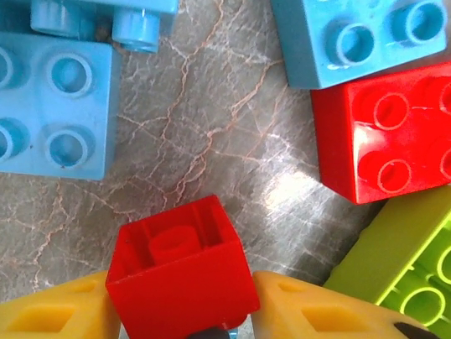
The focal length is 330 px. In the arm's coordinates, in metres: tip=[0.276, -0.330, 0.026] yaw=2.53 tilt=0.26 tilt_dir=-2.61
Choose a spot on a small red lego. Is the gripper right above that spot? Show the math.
Small red lego: pixel (182, 274)
Spot straight below the gripper: (186, 285)
Offset right in the picture ≈ -0.003 m
Offset up in the picture ≈ 0.014 m
Picture right, in the arm's axes = (cos(yaw), sin(yaw)) = (cos(2.53), sin(2.53)) = (-0.819, 0.574)
Picture up, in the arm's axes = (-sin(yaw), cos(yaw)) = (-0.574, -0.819)
Move = offset right × picture right + offset up × picture up = -0.003 × (-0.819, 0.574) + 0.014 × (-0.574, -0.819) = (-0.006, -0.013) m
Target = tip + move = (0.276, -0.330) + (-0.006, -0.013) = (0.270, -0.343) m
Distance to move = √((-0.006)² + (-0.013)²) = 0.014 m
Lined up (within 0.02 m)? 0.014 < 0.02, so yes
